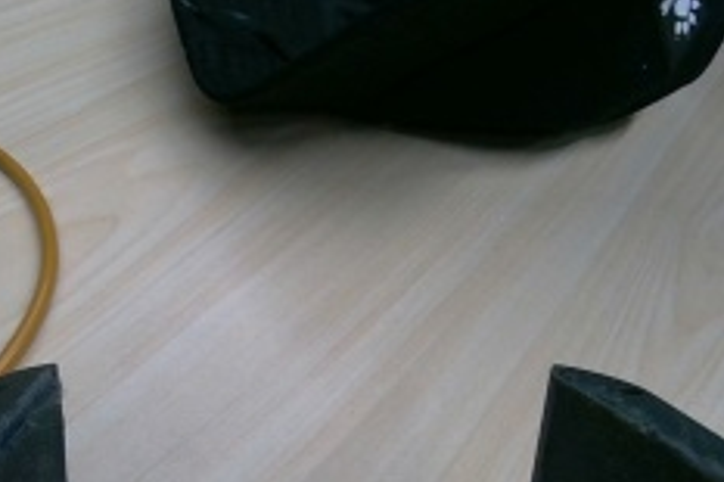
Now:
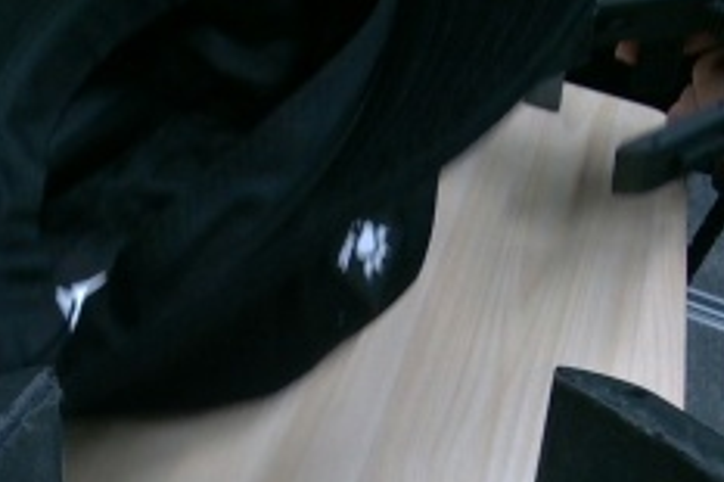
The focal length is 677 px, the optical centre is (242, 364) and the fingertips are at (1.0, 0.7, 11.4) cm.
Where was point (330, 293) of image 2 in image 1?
[643, 39]
